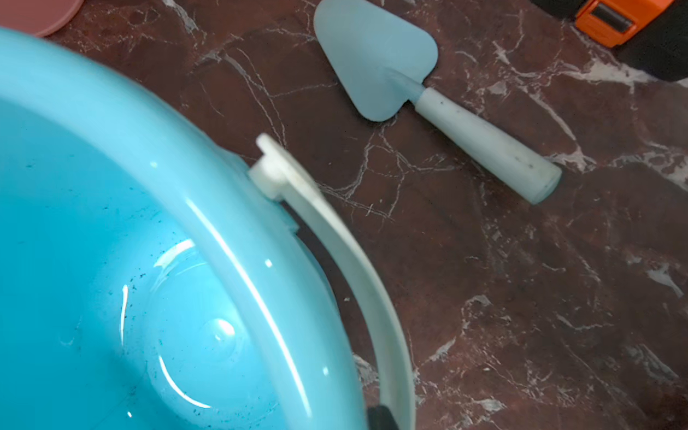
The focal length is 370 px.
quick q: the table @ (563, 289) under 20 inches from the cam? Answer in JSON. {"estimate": true}
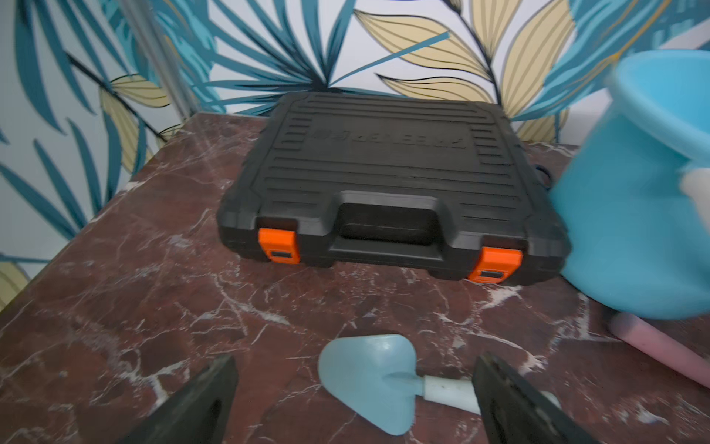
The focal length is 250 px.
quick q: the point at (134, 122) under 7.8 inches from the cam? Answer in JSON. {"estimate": false}
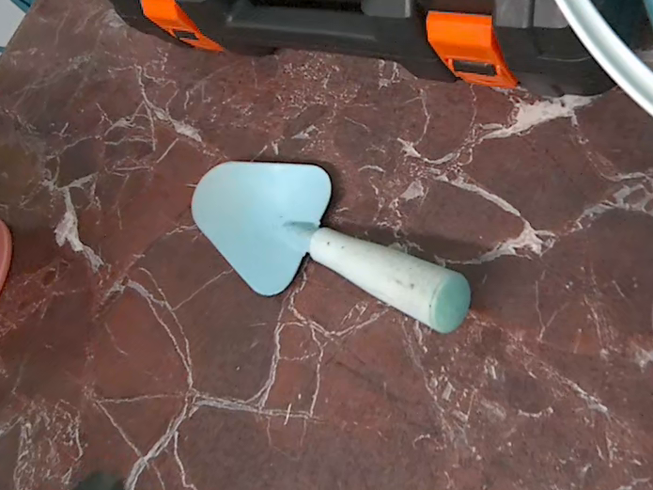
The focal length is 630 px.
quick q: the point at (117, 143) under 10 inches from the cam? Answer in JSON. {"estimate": false}
